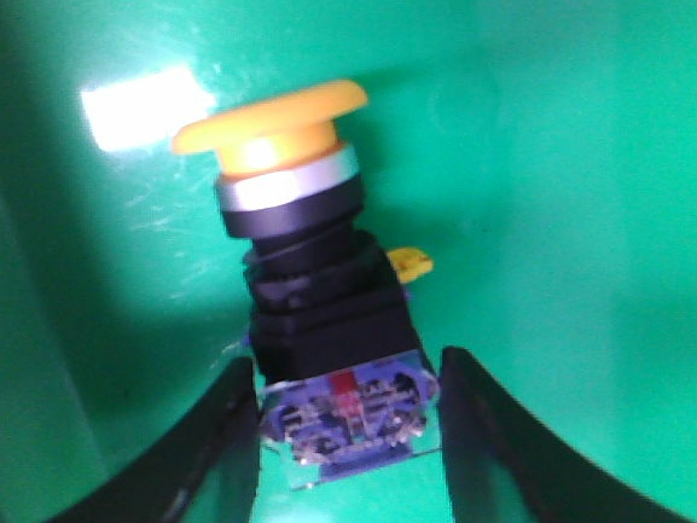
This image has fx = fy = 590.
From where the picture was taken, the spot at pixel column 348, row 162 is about 4 inches away.
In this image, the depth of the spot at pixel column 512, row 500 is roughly 3 inches.
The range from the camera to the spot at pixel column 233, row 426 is 4 inches.
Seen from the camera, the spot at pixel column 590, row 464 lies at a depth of 3 inches.
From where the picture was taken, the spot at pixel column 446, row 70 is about 5 inches away.
